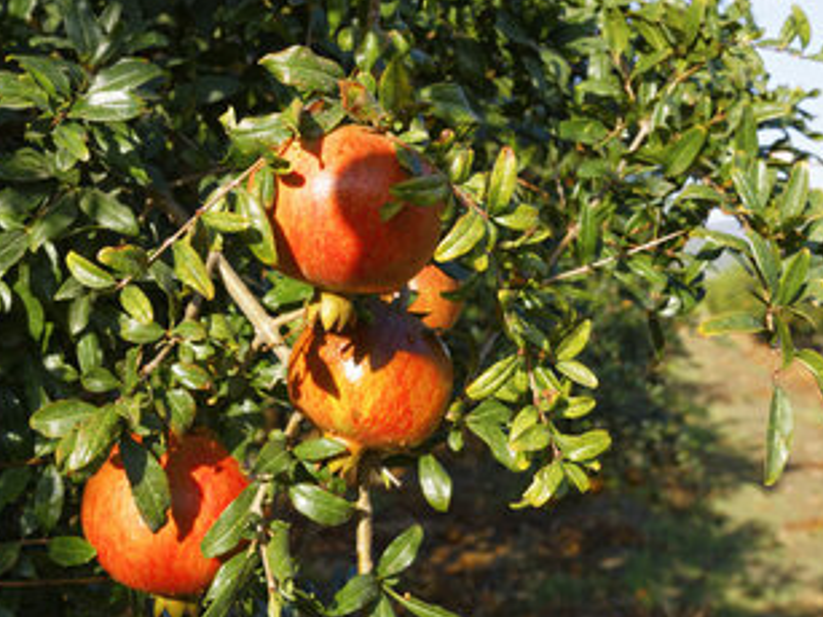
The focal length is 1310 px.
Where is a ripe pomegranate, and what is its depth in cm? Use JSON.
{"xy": [349, 215], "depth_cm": 58.9}
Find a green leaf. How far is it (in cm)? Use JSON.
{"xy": [221, 599], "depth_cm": 65.1}
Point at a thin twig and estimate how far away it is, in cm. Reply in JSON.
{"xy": [365, 553], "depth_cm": 65.6}
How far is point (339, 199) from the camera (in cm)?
59.0
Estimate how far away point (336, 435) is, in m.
0.674
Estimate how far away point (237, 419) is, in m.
0.775
